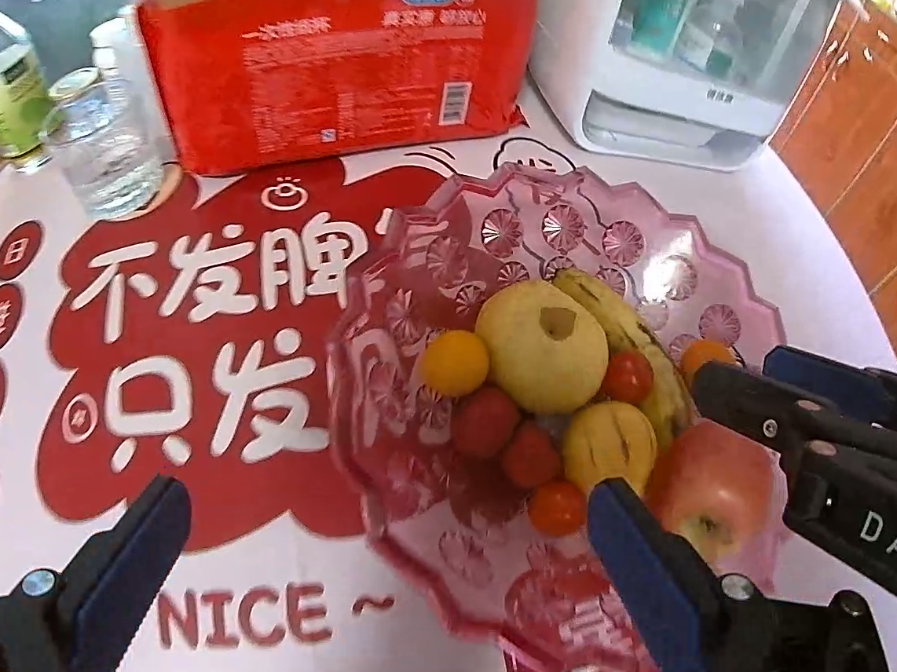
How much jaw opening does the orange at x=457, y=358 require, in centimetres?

3.3cm.

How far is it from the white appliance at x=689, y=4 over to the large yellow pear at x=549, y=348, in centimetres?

31.3cm.

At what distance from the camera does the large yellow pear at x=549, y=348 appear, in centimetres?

21.7cm.

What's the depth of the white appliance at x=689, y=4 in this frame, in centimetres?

24.6cm.

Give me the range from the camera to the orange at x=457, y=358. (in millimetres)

221mm.

